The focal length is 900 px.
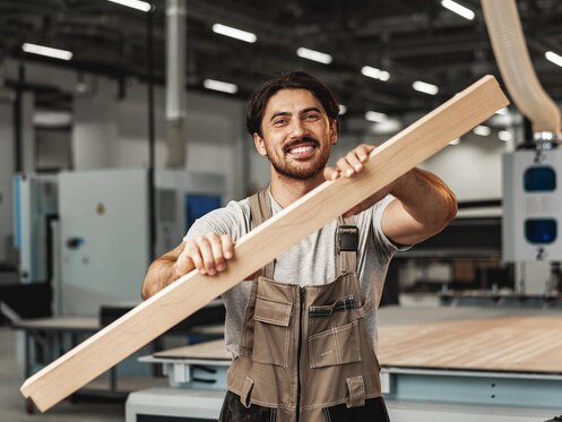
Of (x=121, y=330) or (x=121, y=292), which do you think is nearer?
(x=121, y=330)

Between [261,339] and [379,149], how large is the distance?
20.1 inches

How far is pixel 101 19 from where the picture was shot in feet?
34.2

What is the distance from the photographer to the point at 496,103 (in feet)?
4.88

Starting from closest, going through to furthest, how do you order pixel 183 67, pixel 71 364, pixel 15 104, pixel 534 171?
pixel 71 364, pixel 534 171, pixel 183 67, pixel 15 104

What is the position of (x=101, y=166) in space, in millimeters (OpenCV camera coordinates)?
(-2737, -671, 13611)

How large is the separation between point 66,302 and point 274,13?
4631 millimetres

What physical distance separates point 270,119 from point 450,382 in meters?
1.42

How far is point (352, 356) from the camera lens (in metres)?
1.76

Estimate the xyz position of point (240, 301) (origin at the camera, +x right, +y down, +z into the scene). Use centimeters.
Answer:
(-8, 19, 184)

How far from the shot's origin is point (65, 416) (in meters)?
6.20

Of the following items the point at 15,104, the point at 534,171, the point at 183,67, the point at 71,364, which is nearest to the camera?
the point at 71,364

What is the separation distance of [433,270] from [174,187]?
702 cm

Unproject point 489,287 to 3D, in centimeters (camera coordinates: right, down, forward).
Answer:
(268, 99, 1159)

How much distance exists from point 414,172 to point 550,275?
10022 mm

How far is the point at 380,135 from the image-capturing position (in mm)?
17506

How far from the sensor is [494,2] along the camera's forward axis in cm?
322

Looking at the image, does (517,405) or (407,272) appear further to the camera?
(407,272)

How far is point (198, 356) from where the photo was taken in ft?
10.3

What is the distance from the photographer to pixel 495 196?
55.2 ft

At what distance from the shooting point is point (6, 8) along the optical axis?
10.3 m

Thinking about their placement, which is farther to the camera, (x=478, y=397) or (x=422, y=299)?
(x=422, y=299)

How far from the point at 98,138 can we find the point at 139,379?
7547 millimetres
